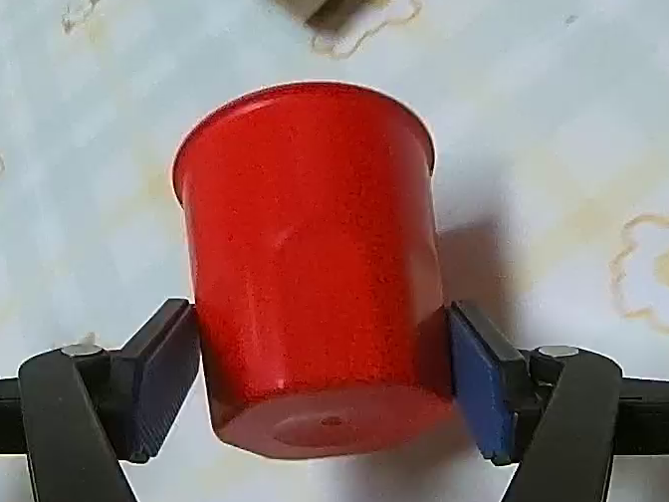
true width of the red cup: 4.6 cm
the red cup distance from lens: 12.4 cm
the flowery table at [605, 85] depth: 20.7 cm
